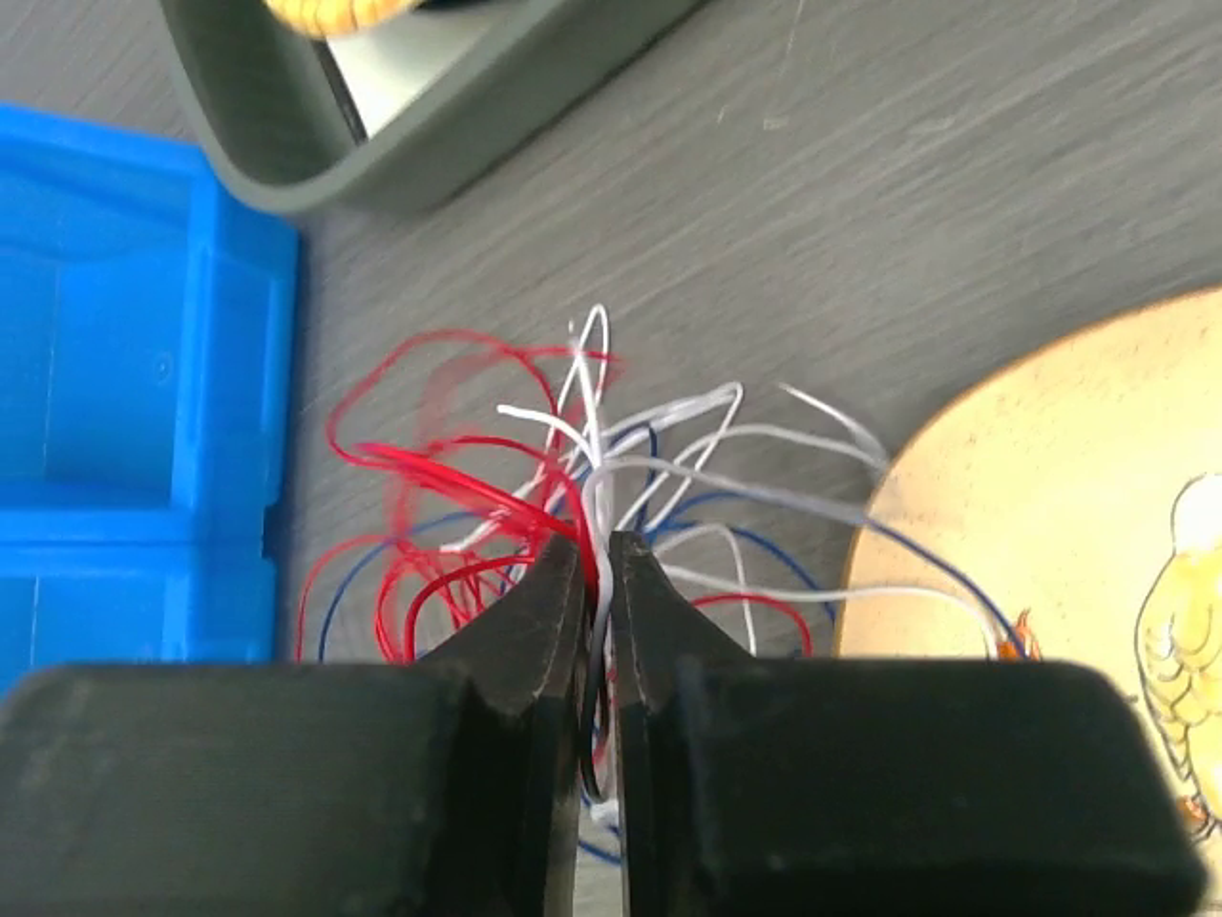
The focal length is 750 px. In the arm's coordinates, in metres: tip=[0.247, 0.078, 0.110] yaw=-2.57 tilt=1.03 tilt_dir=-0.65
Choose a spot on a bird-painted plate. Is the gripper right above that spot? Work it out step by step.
Bird-painted plate: pixel (1066, 482)
Where the gripper would land: (759, 534)
Gap right in the picture ≈ 0.084 m
Gap up in the picture ≈ 0.015 m
Picture right, in the arm's axes = (cos(yaw), sin(yaw)) = (cos(-2.57), sin(-2.57)) = (-0.841, -0.541)
Picture up, in the arm's axes = (-sin(yaw), cos(yaw)) = (0.541, -0.841)
Move = gap right × picture right + gap up × picture up = 0.084 × (-0.841, -0.541) + 0.015 × (0.541, -0.841) = (-0.063, -0.058) m
New position = tip + move = (0.247, 0.078) + (-0.063, -0.058) = (0.184, 0.020) m
Length of the move = √((-0.063)² + (-0.058)²) = 0.086 m
Lined up (within 0.02 m)? 0.086 ≥ 0.02, so no
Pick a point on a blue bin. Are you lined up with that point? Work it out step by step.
Blue bin: pixel (146, 287)
Where the gripper would land: (759, 534)
Gap right in the picture ≈ -0.328 m
Gap up in the picture ≈ 0.122 m
Picture right, in the arm's axes = (cos(yaw), sin(yaw)) = (cos(-2.57), sin(-2.57)) = (-0.841, -0.541)
Picture up, in the arm's axes = (-sin(yaw), cos(yaw)) = (0.541, -0.841)
Move = gap right × picture right + gap up × picture up = -0.328 × (-0.841, -0.541) + 0.122 × (0.541, -0.841) = (0.342, 0.075) m
New position = tip + move = (0.247, 0.078) + (0.342, 0.075) = (0.589, 0.153) m
Length of the move = √(0.342² + 0.075²) = 0.350 m
Lined up (within 0.02 m)? 0.350 ≥ 0.02, so no
